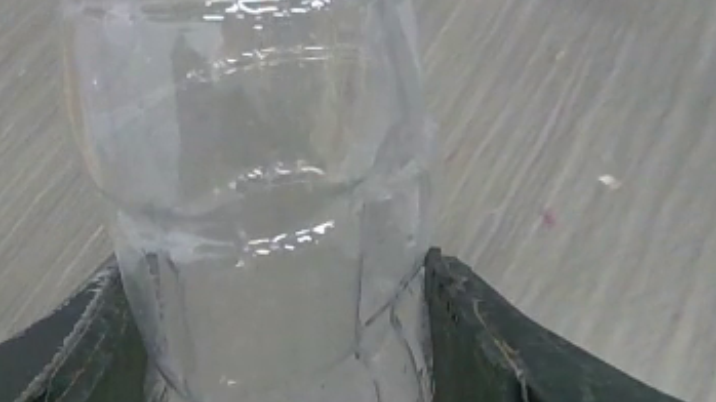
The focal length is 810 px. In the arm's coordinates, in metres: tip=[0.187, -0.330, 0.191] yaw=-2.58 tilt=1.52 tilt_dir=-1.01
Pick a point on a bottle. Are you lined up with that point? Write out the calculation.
Bottle: pixel (243, 56)
Where the gripper would land if lowered straight down: (293, 277)
Error right in the picture ≈ -0.001 m
Error up in the picture ≈ -0.008 m (measured parallel to the ground, though from here the point appears above the landing spot)
Picture right, in the arm's axes = (cos(yaw), sin(yaw)) = (cos(-2.58), sin(-2.58)) = (-0.846, -0.533)
Picture up, in the arm's axes = (-sin(yaw), cos(yaw)) = (0.533, -0.846)
Move = error right × picture right + error up × picture up = -0.001 × (-0.846, -0.533) + (-0.008) × (0.533, -0.846) = (-0.003, 0.007) m
New position = tip + move = (0.187, -0.330) + (-0.003, 0.007) = (0.184, -0.323) m
Length of the move = √((-0.003)² + 0.007²) = 0.008 m
Lined up (within 0.02 m)? 0.008 < 0.02, so yes
